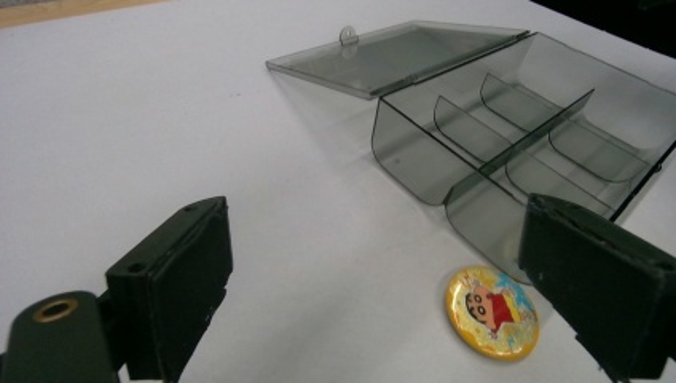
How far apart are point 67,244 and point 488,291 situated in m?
0.20

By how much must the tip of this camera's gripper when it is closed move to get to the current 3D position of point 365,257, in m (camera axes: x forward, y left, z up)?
(0.062, -0.004, -0.026)

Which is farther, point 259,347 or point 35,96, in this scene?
point 35,96

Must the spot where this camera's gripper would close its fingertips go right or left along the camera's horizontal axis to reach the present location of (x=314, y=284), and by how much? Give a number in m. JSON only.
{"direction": "left", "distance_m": 0.021}

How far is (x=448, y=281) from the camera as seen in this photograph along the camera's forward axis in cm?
16.8

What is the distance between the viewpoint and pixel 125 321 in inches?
2.37

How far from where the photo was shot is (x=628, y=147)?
0.847ft

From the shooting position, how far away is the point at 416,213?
198 mm

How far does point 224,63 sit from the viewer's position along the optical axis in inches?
11.04

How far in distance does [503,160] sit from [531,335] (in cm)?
10.3

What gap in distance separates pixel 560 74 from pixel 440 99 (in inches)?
4.84

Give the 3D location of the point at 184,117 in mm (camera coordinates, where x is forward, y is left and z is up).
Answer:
(232, 104, 50)

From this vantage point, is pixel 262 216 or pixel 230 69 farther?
pixel 230 69

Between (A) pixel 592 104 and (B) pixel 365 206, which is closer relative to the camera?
(B) pixel 365 206

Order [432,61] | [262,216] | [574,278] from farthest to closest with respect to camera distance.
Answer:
1. [432,61]
2. [262,216]
3. [574,278]

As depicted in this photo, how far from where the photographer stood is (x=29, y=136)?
8.12 inches

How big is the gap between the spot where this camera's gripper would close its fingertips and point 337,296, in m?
0.06

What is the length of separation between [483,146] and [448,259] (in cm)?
8.9

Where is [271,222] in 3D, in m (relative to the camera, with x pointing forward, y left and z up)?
(0.184, 0.035, -0.016)

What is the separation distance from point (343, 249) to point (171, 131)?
0.449 ft

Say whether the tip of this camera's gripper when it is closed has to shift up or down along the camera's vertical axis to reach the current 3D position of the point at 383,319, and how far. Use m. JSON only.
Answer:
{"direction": "down", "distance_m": 0.050}

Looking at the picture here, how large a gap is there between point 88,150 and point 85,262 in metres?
0.08

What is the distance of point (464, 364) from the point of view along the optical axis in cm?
14.6

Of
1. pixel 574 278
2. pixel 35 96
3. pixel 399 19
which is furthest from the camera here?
pixel 399 19

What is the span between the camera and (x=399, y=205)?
0.20 meters

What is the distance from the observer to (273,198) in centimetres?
19.5

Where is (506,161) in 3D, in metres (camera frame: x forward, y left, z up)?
(0.218, -0.106, 0.019)
